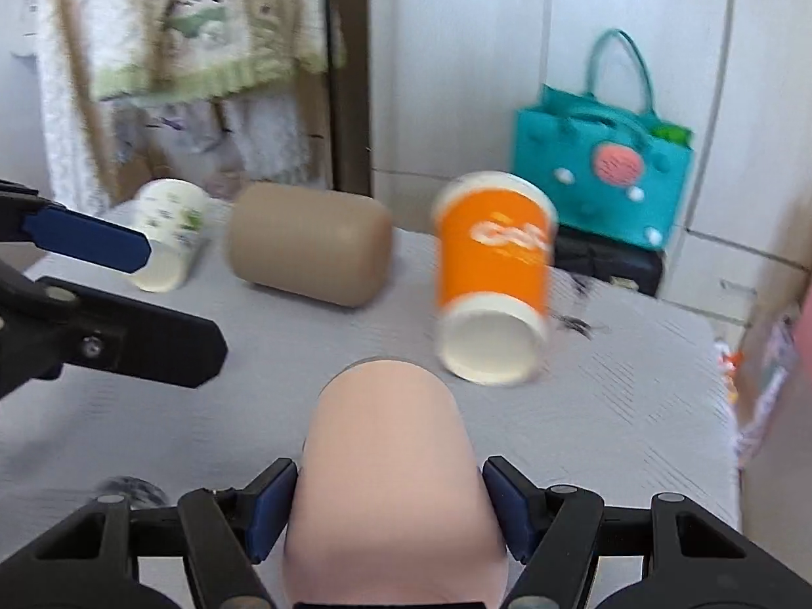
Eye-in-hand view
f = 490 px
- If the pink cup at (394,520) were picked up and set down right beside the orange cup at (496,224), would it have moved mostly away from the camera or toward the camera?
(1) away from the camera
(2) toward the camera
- 1
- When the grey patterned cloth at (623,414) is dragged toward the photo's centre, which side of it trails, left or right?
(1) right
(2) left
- 1
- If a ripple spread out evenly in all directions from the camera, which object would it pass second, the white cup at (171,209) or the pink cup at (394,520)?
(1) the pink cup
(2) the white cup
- 2
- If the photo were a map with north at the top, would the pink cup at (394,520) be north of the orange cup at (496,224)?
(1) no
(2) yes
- 1
